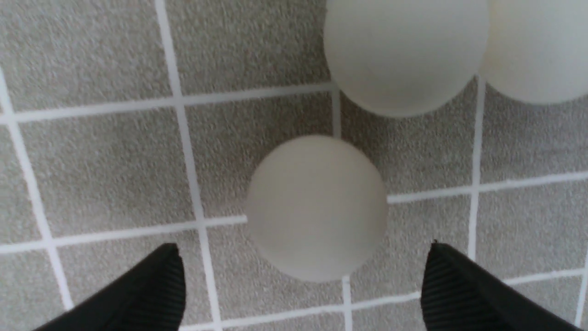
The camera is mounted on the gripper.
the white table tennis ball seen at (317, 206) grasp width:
3.9 centimetres
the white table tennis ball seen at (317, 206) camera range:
10.6 centimetres
